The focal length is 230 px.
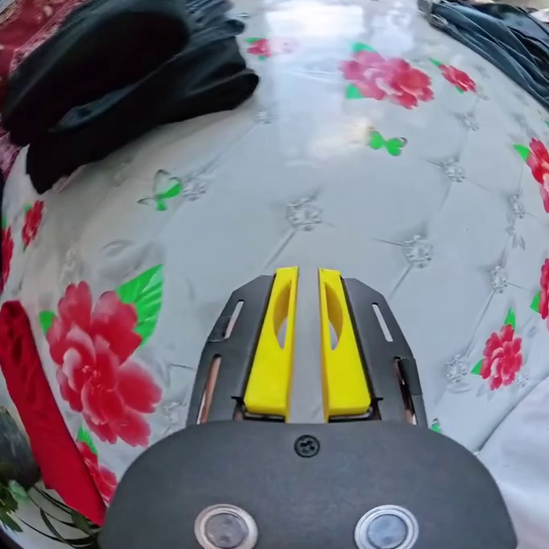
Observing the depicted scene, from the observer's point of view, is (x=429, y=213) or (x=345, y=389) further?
(x=429, y=213)

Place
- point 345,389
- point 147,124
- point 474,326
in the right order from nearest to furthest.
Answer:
1. point 345,389
2. point 474,326
3. point 147,124

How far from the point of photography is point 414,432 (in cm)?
4.3

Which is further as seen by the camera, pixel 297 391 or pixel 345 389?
pixel 297 391

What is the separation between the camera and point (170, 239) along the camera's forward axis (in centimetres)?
19.8

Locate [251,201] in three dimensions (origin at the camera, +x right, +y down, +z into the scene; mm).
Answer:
(-21, -64, 195)

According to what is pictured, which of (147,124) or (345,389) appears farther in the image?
(147,124)

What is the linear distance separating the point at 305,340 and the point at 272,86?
277 millimetres

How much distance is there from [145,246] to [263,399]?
191 millimetres

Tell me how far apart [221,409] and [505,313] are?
0.916 feet

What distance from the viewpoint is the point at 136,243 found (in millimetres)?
201

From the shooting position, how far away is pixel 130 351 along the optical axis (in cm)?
19.0

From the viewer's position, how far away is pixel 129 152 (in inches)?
8.55

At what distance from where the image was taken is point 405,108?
0.194 metres

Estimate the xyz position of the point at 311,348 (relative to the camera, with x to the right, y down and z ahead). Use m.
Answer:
(0.029, 0.060, 0.176)

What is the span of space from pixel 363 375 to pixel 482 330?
0.201m

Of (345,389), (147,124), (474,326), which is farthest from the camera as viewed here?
(147,124)

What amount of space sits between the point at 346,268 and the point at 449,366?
0.139m

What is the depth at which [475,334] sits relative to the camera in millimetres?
160

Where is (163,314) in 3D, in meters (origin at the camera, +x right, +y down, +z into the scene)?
(-0.100, 0.035, 0.191)

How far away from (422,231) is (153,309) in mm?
256

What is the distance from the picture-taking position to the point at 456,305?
0.546ft

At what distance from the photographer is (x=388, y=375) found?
6.4 centimetres
